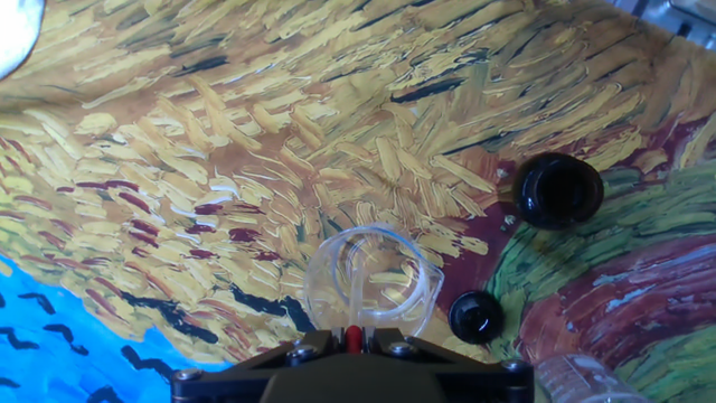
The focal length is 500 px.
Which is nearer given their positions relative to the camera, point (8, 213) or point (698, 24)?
point (698, 24)

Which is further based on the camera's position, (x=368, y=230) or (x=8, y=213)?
(x=8, y=213)

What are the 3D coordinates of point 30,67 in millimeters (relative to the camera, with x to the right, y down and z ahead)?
(-301, -118, 462)

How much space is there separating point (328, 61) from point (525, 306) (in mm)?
266

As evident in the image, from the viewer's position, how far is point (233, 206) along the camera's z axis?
0.446 meters

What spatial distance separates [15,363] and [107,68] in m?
0.284

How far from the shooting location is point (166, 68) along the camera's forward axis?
0.451 meters

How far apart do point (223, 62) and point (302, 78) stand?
7.3cm

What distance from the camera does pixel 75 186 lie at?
1.512 feet

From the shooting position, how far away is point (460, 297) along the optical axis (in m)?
0.424

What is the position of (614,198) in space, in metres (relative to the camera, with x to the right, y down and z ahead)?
(0.207, 0.002, 0.416)

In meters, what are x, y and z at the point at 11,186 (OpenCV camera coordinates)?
(-0.322, -0.010, 0.466)

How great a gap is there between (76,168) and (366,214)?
26.7cm

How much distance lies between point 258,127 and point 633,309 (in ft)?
1.144

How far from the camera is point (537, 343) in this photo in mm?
422

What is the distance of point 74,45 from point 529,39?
1.312 ft

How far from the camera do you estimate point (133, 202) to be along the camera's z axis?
0.456m

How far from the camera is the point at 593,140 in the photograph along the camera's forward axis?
41.7 centimetres

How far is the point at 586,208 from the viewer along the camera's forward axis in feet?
1.055

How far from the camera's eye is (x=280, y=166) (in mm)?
442

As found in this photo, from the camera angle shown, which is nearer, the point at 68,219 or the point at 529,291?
the point at 529,291
